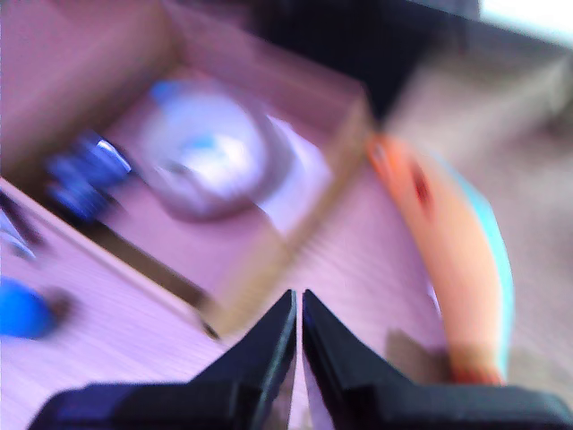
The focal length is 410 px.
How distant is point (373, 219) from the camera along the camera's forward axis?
13.05 inches

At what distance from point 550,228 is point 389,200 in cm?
12.6

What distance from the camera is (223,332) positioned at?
27.2 cm

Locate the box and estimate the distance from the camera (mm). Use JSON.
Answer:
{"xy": [304, 216], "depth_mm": 295}

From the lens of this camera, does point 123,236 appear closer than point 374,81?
Yes

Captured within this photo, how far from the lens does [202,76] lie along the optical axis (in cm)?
41.4

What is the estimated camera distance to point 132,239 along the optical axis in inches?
12.69

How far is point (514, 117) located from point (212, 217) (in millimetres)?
292

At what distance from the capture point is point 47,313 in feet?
0.944

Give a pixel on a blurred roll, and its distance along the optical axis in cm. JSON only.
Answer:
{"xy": [210, 157], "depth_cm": 30.7}

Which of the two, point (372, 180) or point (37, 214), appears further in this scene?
point (372, 180)

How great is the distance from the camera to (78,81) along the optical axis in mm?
324

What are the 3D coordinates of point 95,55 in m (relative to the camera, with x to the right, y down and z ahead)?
(-0.158, -0.129, 0.329)

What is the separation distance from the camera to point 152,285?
23.3cm

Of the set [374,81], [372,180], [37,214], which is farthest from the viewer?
[374,81]

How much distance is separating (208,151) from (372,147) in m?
0.135

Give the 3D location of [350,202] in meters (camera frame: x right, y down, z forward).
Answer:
(0.049, -0.011, 0.340)

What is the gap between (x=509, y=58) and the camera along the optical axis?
1.409 feet

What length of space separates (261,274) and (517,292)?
18.7 centimetres
